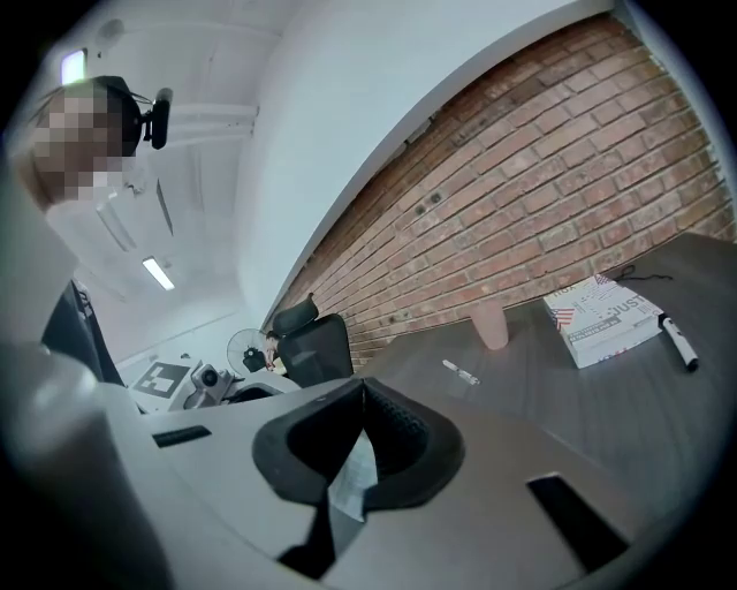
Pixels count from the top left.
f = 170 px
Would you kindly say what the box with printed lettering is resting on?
The box is resting on the table.
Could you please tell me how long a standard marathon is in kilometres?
About 42.2 kilometres
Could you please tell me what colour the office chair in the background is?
The office chair is black.
Range to the brick wall at (517,197)? Report lengths in inches.
about 14.7 inches
Estimate depth: the spot at (426,244). Report lengths in inches.
about 24.8 inches
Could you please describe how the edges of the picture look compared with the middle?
The corners of the picture are black and the view is curved, as with a fisheye lens.
Compared with the spot at (384,172), is the spot at (522,302) closer to the camera? True or false?
true
